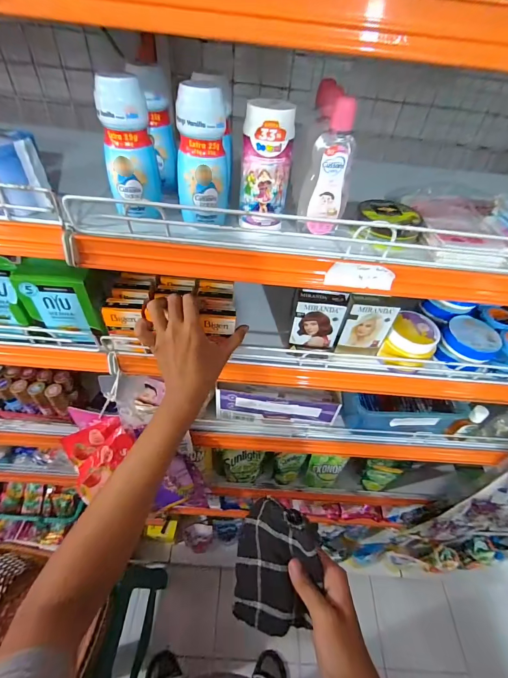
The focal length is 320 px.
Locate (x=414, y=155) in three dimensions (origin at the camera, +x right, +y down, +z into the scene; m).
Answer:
(0.297, -0.340, 0.593)

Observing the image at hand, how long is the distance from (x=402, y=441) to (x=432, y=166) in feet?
1.736

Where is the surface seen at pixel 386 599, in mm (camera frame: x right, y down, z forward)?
(486, 955, 1175)

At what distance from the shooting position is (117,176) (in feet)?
1.074

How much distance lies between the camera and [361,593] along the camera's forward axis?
119.3cm

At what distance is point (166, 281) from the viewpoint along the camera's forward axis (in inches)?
19.44

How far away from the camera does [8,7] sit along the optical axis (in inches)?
8.65

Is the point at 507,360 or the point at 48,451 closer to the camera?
the point at 507,360

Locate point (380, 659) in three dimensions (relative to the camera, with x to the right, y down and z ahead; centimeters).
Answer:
(43.2, 109.1, 109.2)

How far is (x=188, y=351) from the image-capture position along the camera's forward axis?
0.392 meters

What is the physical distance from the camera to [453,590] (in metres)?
1.196

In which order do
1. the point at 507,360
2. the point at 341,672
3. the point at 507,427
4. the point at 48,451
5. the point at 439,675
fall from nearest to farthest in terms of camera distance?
the point at 341,672
the point at 507,360
the point at 507,427
the point at 48,451
the point at 439,675

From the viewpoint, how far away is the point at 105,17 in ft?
0.841

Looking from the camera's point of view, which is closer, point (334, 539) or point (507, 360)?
point (507, 360)

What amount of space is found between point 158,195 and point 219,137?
0.308ft

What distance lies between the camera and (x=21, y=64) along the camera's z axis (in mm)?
526

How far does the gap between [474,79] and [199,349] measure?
61.6 cm

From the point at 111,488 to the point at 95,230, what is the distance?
11.20 inches

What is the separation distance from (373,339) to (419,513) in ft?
1.972

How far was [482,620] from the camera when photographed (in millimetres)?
1153

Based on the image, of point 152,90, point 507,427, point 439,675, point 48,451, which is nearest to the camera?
point 152,90

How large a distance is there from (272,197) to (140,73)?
18.9 centimetres

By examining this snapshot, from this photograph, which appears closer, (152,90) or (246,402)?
(152,90)
